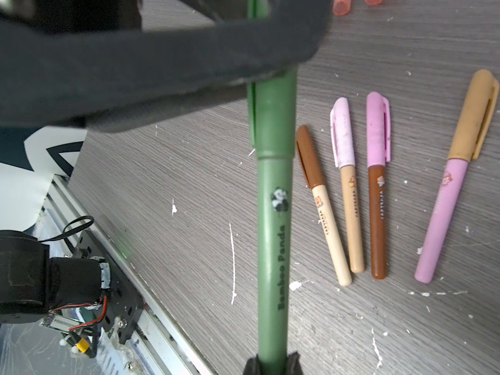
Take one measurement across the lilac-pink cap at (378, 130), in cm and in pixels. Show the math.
Real size ≈ 5.5 cm
Opposite edges: (377, 93), (379, 164)
Size in pixels = √((379 − 377)² + (164 − 93)²) = 71 px
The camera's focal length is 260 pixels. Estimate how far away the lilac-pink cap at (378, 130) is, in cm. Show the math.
Depth = focal length × real size ÷ size in pixels = 260 × 5.5 ÷ 71 = 20.1 cm
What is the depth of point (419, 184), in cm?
19.0
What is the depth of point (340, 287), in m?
0.21
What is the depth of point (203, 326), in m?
0.28
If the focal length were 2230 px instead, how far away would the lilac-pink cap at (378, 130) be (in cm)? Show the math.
Depth = focal length × real size ÷ size in pixels = 2230 × 5.5 ÷ 71 = 172.7 cm
